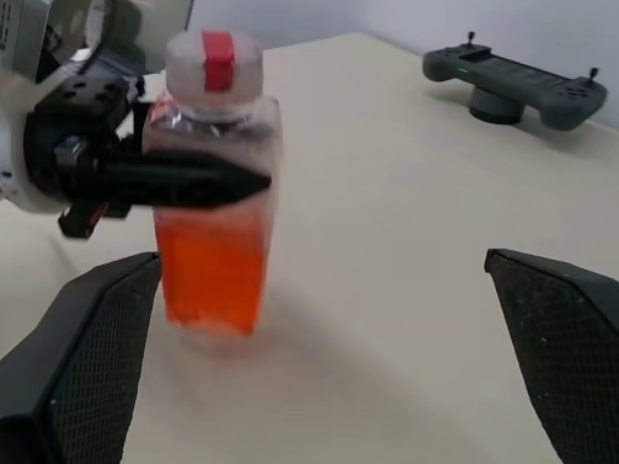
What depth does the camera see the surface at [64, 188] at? 20.8 centimeters.
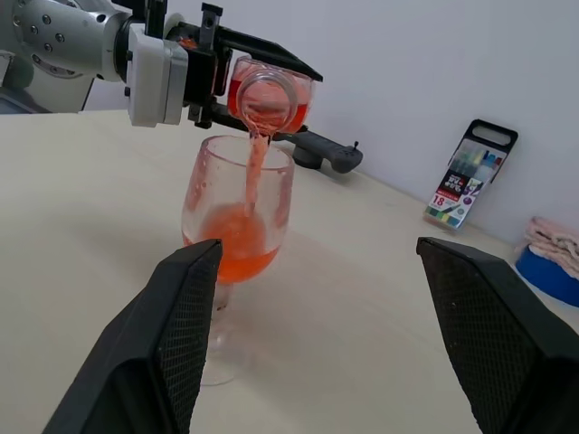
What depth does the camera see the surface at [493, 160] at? 60.1 centimeters.
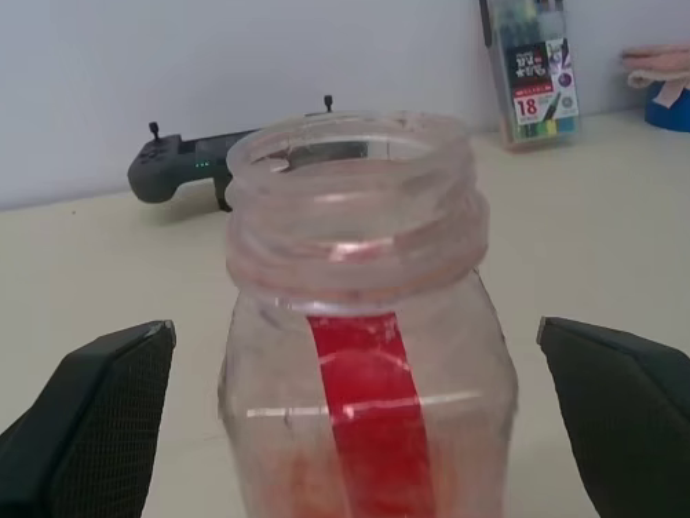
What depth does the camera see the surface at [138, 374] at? 8.1 centimeters.
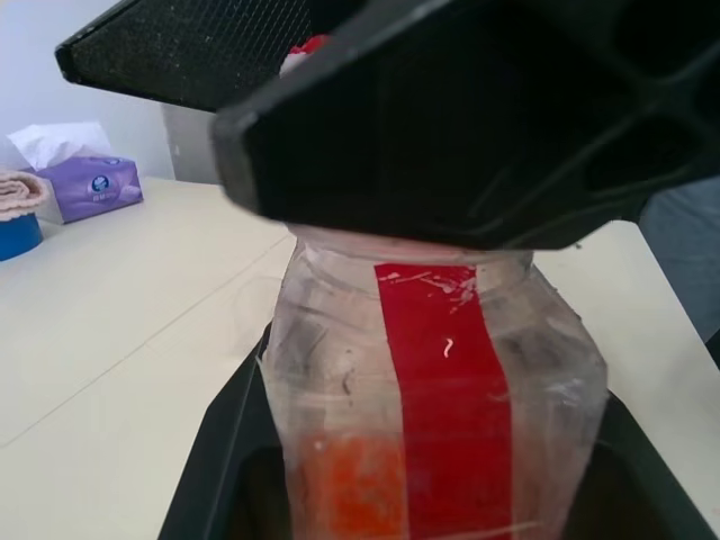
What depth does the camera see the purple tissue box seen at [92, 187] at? 58.3 centimeters.
